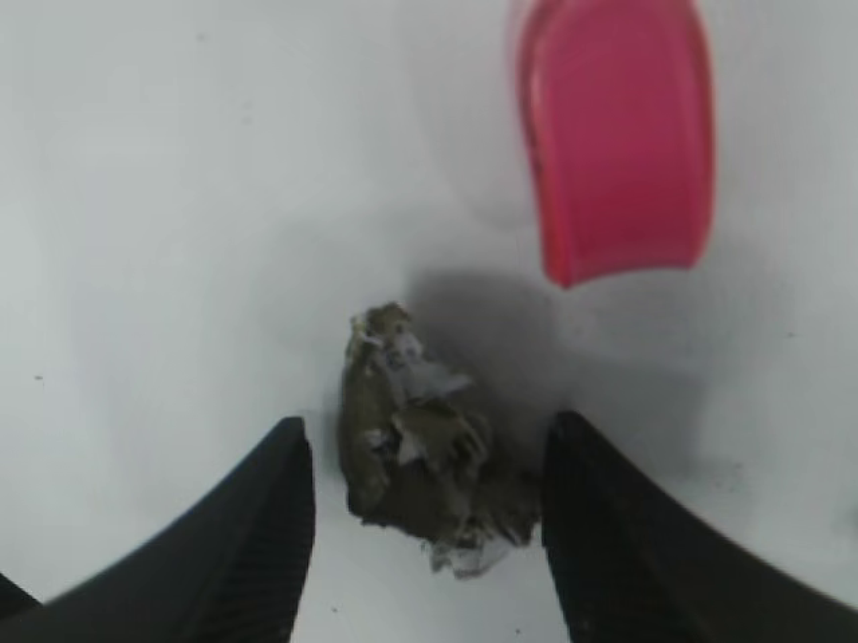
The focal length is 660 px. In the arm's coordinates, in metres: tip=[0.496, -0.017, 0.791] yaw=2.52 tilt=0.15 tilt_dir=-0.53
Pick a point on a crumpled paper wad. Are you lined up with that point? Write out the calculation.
Crumpled paper wad: pixel (422, 457)
Where the gripper would land: (425, 433)
Error right in the picture ~ 0.002 m
Error up in the picture ~ 0.008 m, after correcting for the viewing angle (in raw pixels, the point is below the landing spot)
Picture right, in the arm's axes = (cos(yaw), sin(yaw)) = (cos(2.52), sin(2.52)) = (-0.813, 0.582)
Picture up, in the arm's axes = (-sin(yaw), cos(yaw)) = (-0.582, -0.813)
Move = error right * picture right + error up * picture up = 0.002 * (-0.813, 0.582) + 0.008 * (-0.582, -0.813) = (-0.006, -0.005) m
Goal = tip + move = (0.496, -0.017) + (-0.006, -0.005) = (0.490, -0.022) m
Distance to move = sqrt((-0.006)**2 + (-0.005)**2) = 0.008 m
Lined up (within 0.02 m)? 0.008 < 0.02, so yes
